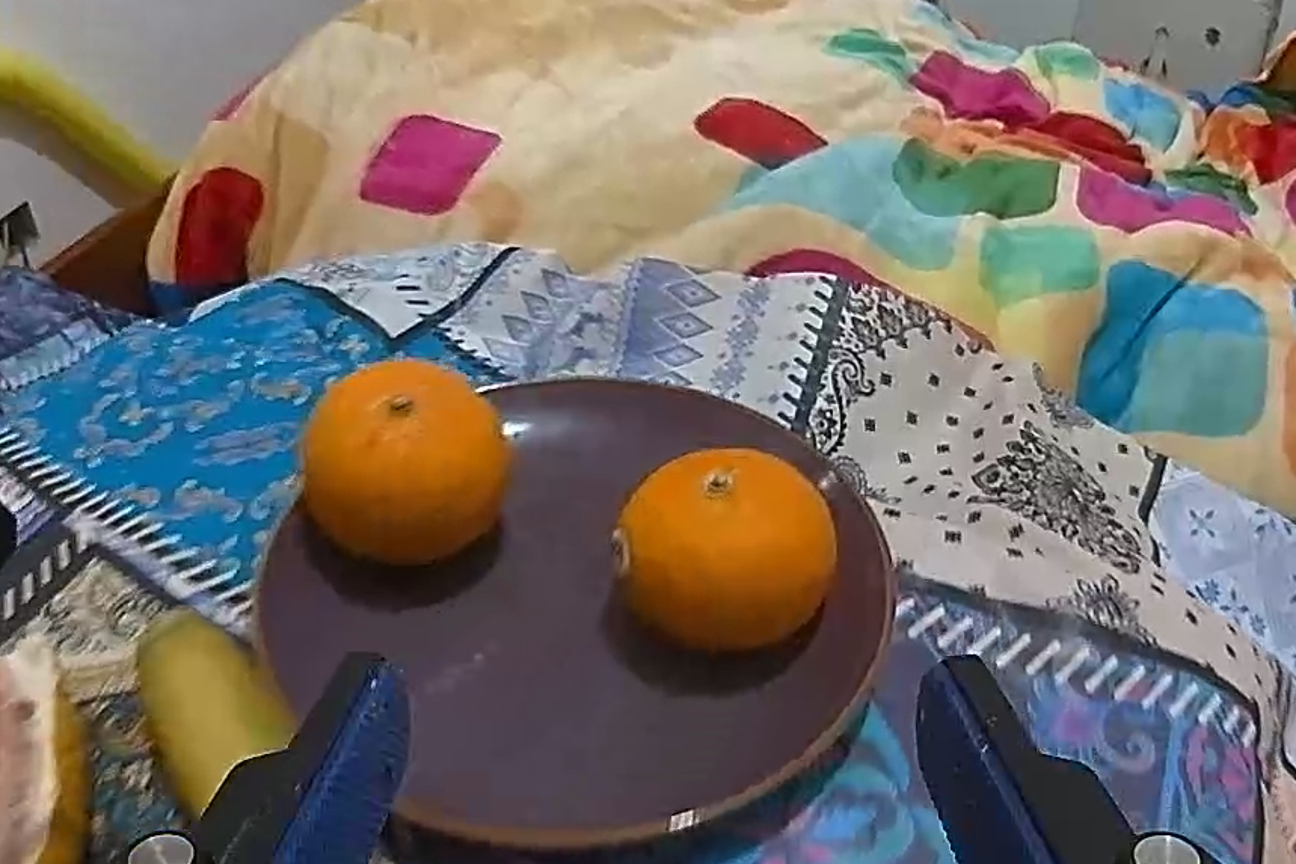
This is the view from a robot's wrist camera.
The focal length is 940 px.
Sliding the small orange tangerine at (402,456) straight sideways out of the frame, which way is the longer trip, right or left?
right
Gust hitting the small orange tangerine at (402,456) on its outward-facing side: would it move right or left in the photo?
right
